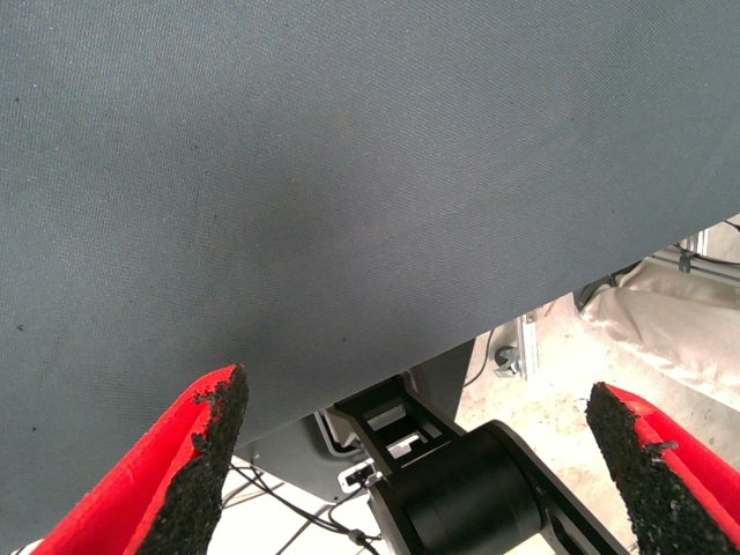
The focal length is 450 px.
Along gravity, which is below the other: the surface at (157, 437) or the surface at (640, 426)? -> The surface at (157, 437).
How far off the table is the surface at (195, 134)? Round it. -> 0 cm.
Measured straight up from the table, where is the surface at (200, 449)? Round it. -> 10 cm.
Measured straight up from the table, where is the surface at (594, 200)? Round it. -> 0 cm.
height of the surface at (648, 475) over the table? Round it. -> 13 cm.
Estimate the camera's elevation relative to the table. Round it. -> 17 cm.
